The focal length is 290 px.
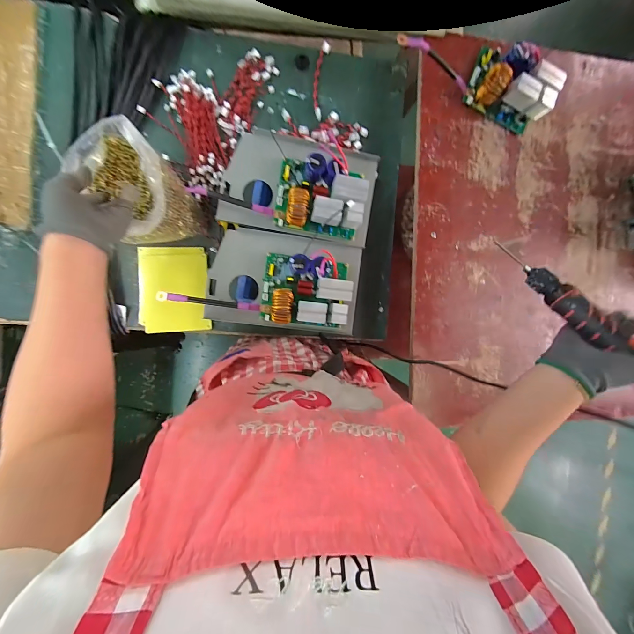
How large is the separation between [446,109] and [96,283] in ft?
2.237

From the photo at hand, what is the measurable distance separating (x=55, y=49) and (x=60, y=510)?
77.6 cm

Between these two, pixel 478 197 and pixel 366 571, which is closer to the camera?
pixel 366 571

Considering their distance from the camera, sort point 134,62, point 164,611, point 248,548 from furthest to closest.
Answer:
point 134,62, point 248,548, point 164,611

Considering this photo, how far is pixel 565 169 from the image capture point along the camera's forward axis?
62.4 centimetres

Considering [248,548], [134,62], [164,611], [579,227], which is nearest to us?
[164,611]

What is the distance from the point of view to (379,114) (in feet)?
2.043

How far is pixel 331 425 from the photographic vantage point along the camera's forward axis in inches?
9.52

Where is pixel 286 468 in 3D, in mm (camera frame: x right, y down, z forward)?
(-21, 106, 201)

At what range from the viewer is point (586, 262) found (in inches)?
25.48

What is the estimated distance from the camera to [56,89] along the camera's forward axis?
1.777ft

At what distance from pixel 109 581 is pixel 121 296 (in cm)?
53.8

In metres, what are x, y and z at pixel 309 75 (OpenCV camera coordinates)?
(-0.015, -0.500, 0.601)

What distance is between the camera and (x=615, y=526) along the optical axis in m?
1.706

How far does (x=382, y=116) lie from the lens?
2.045 ft

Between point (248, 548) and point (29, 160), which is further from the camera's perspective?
point (29, 160)

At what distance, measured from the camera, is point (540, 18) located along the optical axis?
5.246 ft

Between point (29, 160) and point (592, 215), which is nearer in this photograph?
point (29, 160)

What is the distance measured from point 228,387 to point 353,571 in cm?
21.1

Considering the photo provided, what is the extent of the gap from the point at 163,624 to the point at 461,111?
807 mm

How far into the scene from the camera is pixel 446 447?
255 mm

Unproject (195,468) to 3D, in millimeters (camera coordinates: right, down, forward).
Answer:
(-82, 103, 197)

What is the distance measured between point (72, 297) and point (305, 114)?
55.0 centimetres
